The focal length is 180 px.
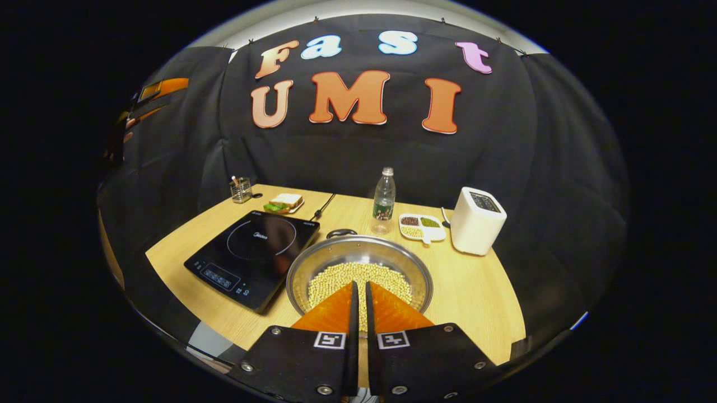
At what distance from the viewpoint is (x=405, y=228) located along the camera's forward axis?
0.565m

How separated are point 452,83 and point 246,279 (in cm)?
104.1

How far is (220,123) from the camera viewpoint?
0.671 meters

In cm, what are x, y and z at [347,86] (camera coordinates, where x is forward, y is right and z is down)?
(63.1, -5.6, -60.6)

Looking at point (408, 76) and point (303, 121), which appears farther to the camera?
point (303, 121)

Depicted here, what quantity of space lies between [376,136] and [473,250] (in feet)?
2.092

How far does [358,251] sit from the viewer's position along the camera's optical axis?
16.11 inches

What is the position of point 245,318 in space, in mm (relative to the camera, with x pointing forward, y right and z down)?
(219, -216, 240)

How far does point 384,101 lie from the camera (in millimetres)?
648

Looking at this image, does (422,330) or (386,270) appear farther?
(386,270)

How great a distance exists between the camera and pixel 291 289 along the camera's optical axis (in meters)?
0.263

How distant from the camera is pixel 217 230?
465 mm

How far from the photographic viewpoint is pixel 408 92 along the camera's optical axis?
0.607 meters

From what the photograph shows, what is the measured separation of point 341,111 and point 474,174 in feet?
2.271

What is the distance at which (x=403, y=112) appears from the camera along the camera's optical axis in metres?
0.660

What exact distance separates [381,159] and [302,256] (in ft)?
2.002

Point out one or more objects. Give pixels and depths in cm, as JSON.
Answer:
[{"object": "pot", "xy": [358, 268], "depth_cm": 38.4}]

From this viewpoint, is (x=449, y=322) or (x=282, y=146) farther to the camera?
(x=282, y=146)
